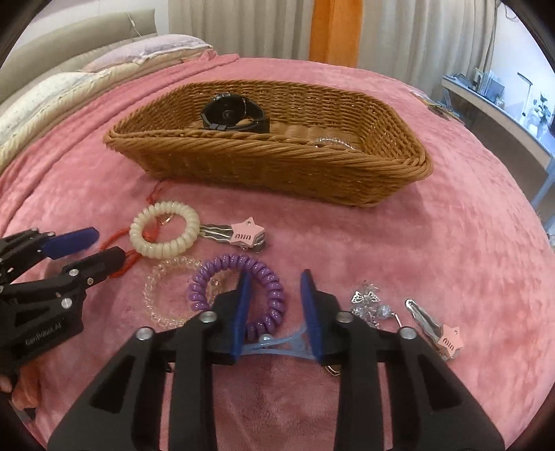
Estimate depth: the surface at (399, 378). Answer: That's 5 cm.
How far into the scene is the surface at (163, 276), counting from the camera? Answer: Looks like 12 cm.
Give an estimate of the distance between the surface at (163, 276) and the surface at (363, 341). Answer: Estimated: 12 cm.
Can you tell me whether the surface at (219, 56) or the surface at (289, 402) is closer to the camera? Answer: the surface at (289, 402)
